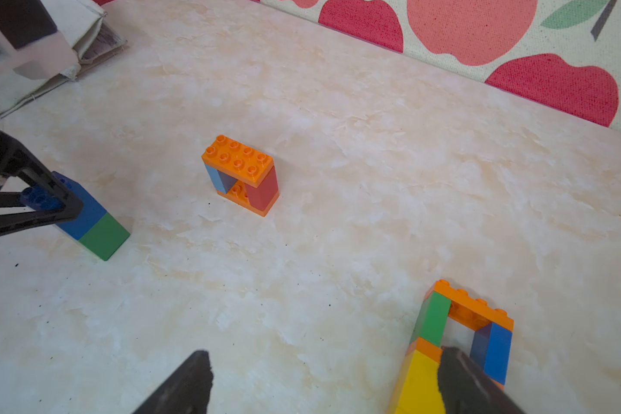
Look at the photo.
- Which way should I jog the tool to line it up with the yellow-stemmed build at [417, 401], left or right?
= right
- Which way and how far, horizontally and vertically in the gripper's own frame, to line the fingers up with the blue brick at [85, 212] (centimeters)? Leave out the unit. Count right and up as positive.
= -20.0, -2.8
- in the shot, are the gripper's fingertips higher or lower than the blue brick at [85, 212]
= Lower
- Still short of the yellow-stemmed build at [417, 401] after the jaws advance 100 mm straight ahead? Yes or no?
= No
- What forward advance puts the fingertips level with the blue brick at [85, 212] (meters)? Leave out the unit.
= 0.149
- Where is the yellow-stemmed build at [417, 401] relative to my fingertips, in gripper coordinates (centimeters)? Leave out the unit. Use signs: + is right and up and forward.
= 6.6, -12.1, 6.2
